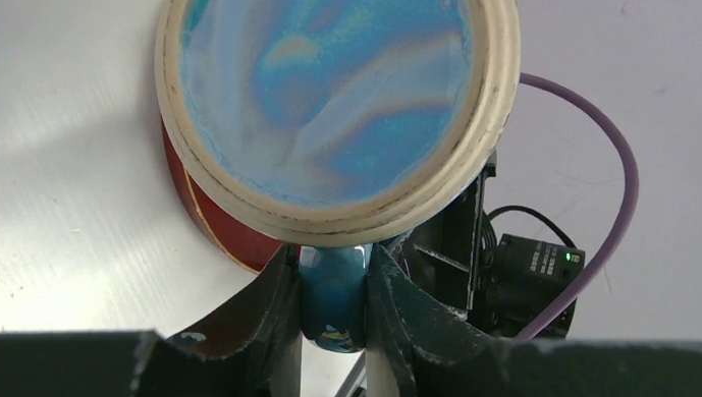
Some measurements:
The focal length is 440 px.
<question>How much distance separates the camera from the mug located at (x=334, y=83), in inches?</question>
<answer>4.2 in</answer>
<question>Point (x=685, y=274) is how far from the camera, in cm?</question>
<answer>54.7 cm</answer>
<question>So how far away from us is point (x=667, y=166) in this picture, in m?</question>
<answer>0.515 m</answer>
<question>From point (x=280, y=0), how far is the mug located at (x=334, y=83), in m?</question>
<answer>0.025 m</answer>
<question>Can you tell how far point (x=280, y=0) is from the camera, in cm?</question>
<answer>10.7 cm</answer>
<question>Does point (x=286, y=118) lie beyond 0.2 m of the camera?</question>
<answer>no</answer>
